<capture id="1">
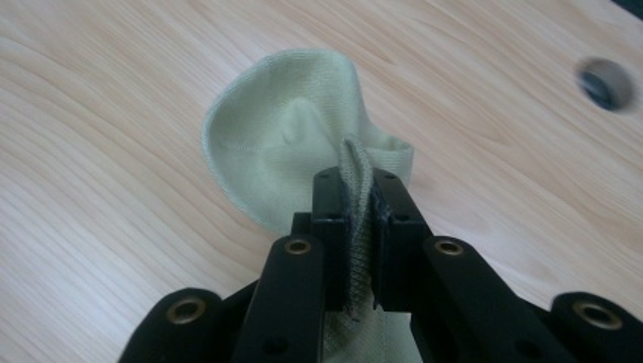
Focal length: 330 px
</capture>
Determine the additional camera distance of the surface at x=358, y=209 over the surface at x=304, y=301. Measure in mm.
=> 34
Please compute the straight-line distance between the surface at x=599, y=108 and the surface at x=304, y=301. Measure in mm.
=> 314
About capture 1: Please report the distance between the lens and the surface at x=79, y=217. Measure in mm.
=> 182
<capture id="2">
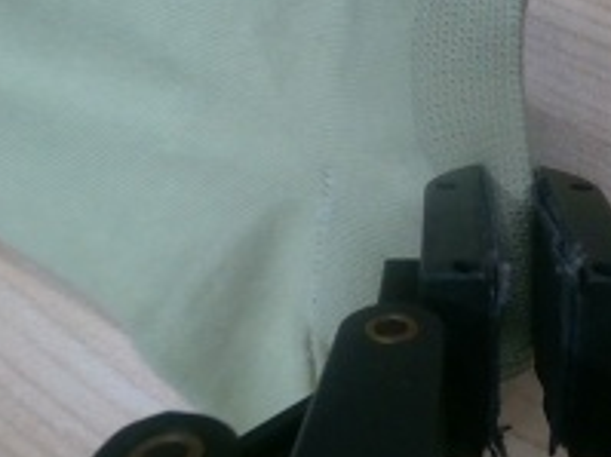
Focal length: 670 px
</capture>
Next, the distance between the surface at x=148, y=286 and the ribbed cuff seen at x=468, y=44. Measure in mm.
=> 68
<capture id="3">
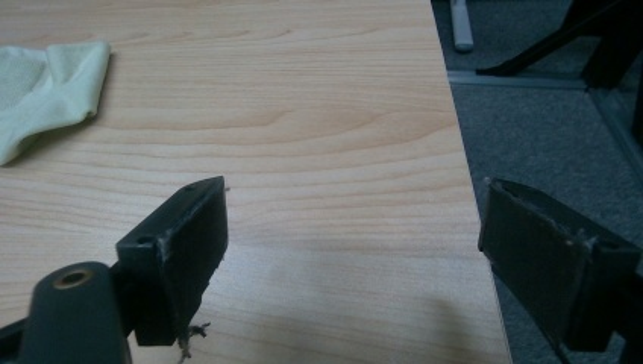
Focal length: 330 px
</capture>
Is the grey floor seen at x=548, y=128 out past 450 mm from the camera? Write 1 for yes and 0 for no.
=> 1
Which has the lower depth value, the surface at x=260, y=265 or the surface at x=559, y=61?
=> surface at x=260, y=265
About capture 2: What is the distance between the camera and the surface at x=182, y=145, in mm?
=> 126
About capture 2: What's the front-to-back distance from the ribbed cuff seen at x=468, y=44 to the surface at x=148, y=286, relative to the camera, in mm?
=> 26
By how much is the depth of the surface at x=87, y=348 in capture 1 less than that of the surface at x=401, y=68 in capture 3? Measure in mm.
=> 44
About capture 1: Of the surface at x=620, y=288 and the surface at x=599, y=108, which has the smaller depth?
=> surface at x=620, y=288
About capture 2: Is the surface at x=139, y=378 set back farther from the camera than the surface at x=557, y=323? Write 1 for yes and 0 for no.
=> 1
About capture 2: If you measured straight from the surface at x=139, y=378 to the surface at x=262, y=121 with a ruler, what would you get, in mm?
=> 60
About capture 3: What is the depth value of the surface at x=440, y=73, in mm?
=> 202
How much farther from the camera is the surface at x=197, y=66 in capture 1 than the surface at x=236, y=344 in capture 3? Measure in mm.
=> 110
